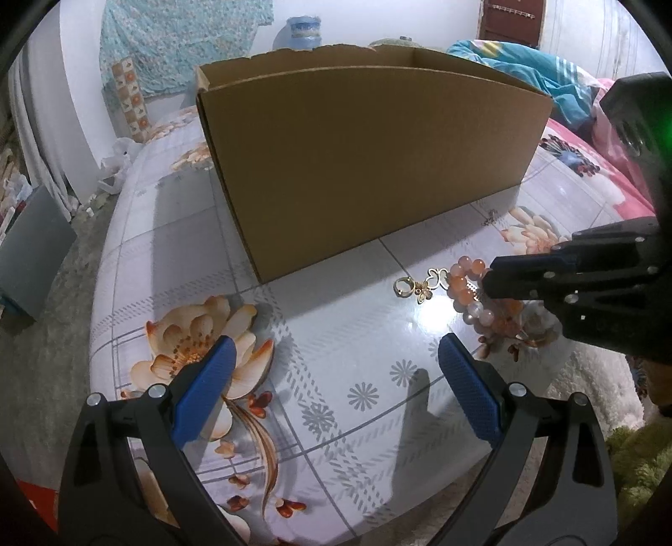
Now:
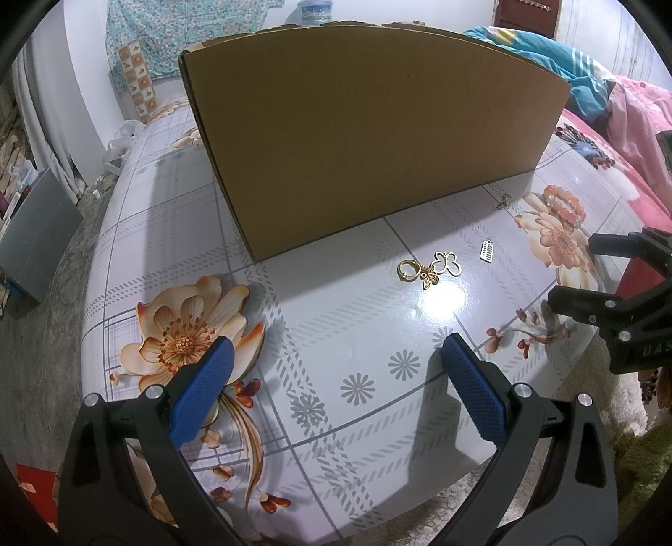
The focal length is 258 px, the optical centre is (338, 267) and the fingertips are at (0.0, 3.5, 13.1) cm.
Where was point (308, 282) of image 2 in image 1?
[312, 301]
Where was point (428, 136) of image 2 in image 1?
[419, 163]
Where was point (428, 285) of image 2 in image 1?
[422, 300]
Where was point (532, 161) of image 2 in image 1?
[517, 175]
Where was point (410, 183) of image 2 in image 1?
[403, 207]
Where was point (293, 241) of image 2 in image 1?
[297, 263]
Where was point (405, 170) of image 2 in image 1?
[399, 195]
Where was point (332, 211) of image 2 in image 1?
[333, 235]
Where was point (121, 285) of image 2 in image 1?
[128, 305]
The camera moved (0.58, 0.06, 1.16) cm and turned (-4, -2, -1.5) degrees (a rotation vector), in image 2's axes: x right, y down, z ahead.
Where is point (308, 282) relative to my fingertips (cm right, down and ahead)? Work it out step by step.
In image 1: (312, 301)
Lens distortion: small
Without the rotation = (312, 301) rotated by (4, 2, 1.5) degrees = (321, 282)
Shift in x = 321 - 308 = 13 px
Pixels from centre = 321 - 338 = -17 px
Depth = (focal length * move right - pixels from centre * move ahead) / shift = (258 * 0.58 - (-17) * 1.16) / 13 = (149.64 - (-19.72)) / 13 = 169.36 / 13 = 13.0 cm
Right of the camera = (x - centre x) * depth / focal length = (308 - 338) * 13.0 / 258 = -1.5 cm
Down from the camera = (y - centre y) * depth / focal length = (282 - 267) * 13.0 / 258 = 0.8 cm
Offset = (right, down, depth) - fingertips = (-1.5, 0.8, 13.0) - (0.0, 3.5, 13.1) = (-1.5, -2.7, -0.1) cm
Between the fingers? no
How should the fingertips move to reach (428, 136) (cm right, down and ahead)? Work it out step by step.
In image 1: (419, 163)
Lens distortion: too large to triangulate
Estimated depth ~ 11.6 cm
Right of the camera ~ 4.7 cm
Down from the camera ~ -6.8 cm
Offset = (right, down, depth) - fingertips = (4.7, -6.8, 11.6) - (0.0, 3.5, 13.1) = (4.7, -10.3, -1.5) cm
Between the fingers? no
